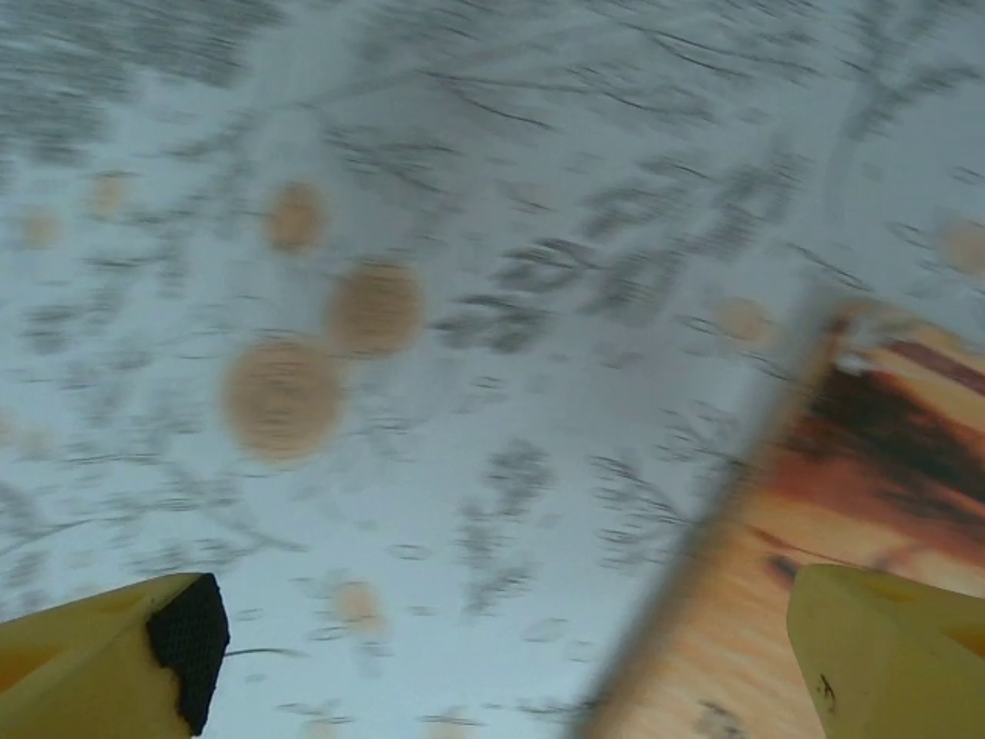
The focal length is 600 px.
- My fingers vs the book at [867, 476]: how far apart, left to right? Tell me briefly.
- About 0.085 m right, I think.
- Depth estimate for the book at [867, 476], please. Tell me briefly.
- About 0.138 m.
